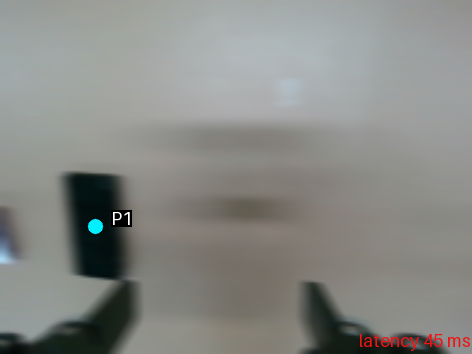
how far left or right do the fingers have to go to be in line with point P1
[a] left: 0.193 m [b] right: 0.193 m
a
